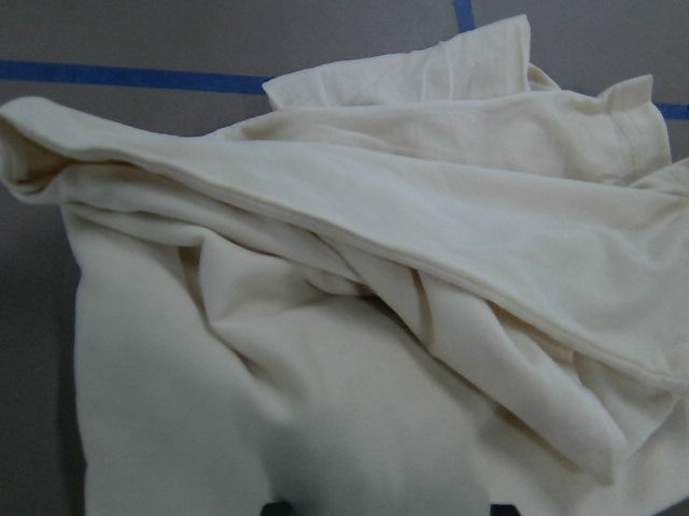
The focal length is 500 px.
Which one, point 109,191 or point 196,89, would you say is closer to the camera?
point 109,191

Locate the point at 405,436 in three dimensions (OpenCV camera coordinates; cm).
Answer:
(2.1, 6.4, 17.5)

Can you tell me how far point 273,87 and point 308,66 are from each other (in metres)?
0.031

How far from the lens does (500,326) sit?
17.9 centimetres

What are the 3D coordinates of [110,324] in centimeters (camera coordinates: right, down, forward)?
(-8.1, 2.3, 17.2)

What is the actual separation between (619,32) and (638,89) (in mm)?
59

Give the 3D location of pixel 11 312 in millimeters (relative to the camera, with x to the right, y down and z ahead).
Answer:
(-128, 21, 190)

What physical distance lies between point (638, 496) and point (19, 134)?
0.880ft

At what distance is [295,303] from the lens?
7.34 inches

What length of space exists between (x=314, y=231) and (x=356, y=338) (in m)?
0.043

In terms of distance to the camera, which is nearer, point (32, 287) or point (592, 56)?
point (32, 287)

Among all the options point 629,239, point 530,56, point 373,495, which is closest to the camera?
point 373,495

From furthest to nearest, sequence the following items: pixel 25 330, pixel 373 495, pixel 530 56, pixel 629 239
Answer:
1. pixel 530 56
2. pixel 629 239
3. pixel 25 330
4. pixel 373 495

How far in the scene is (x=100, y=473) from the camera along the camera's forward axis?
16.9 cm

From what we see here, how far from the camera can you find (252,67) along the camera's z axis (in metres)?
0.240

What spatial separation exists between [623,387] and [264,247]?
0.154m

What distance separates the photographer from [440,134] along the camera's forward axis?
0.757 feet

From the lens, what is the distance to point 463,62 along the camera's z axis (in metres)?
0.249

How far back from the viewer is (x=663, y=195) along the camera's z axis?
0.226 meters

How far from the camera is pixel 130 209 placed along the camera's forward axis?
0.172m

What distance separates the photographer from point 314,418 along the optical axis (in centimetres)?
16.8

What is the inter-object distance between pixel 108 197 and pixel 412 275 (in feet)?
0.359

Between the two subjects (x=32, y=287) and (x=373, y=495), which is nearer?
(x=373, y=495)
